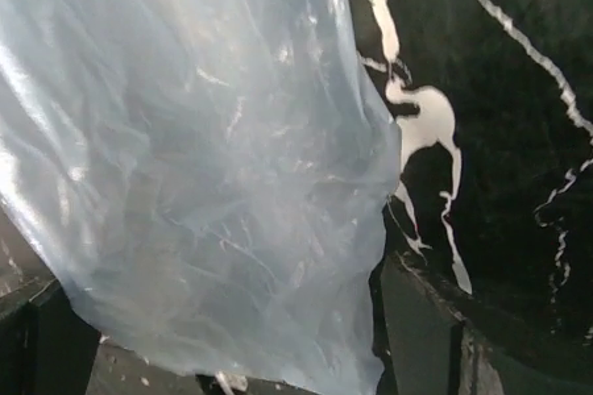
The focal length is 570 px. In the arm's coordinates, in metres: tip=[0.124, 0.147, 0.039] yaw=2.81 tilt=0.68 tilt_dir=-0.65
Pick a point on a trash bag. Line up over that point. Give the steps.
Trash bag: at (102, 17)
Spot straight below the gripper: (242, 265)
Gap right in the image ≈ -0.032 m
Gap up in the image ≈ 0.061 m
Image right, in the arm's axes = (cos(yaw), sin(yaw)) = (cos(2.81), sin(2.81)) = (-0.946, 0.326)
Image up, in the arm's axes = (-sin(yaw), cos(yaw)) = (-0.326, -0.946)
Move = gap right * image right + gap up * image up = -0.032 * (-0.946, 0.326) + 0.061 * (-0.326, -0.946) = (0.010, -0.068) m
Goal = tip + move = (0.124, 0.147) + (0.010, -0.068) = (0.134, 0.079) m
Distance to move = sqrt(0.010^2 + (-0.068)^2) = 0.069 m
Lined up to begin with (within 0.02 m)? 0.069 >= 0.02, so no
